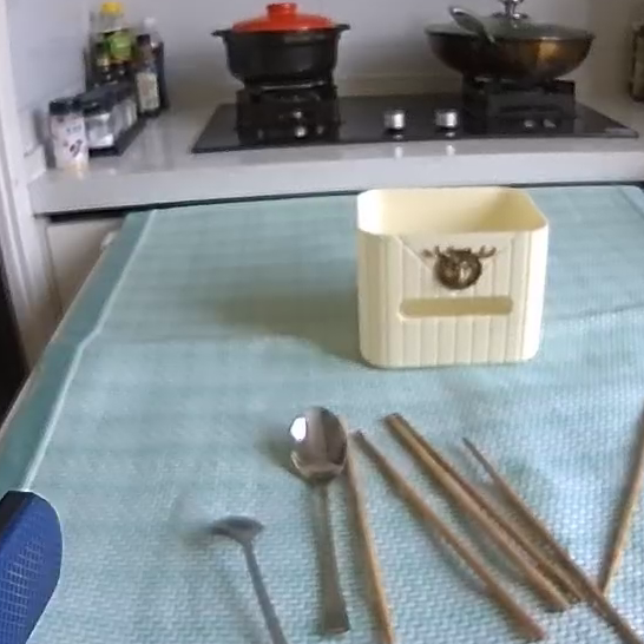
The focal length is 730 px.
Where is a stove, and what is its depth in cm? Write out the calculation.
Pixel: (304, 110)
Edge pixels: (210, 118), (584, 105)
Size in the image = √((584 − 210)² + (118 − 105)²) = 374 px
Real size ≈ 71.0 cm
Depth = focal length × real size / size in the image = 730 × 71.0 / 374 = 138.6 cm
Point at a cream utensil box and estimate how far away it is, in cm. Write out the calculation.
Pixel: (448, 260)
Edge pixels: (357, 279), (545, 275)
Size in the image = √((545 − 357)² + (279 − 275)²) = 188 px
Real size ≈ 15.8 cm
Depth = focal length × real size / size in the image = 730 × 15.8 / 188 = 61.4 cm
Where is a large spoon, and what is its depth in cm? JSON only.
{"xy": [317, 457], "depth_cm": 50.6}
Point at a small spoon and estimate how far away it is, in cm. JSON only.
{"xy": [238, 531], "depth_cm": 45.3}
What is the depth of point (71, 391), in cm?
60.8
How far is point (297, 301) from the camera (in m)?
0.766
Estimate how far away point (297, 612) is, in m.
0.389
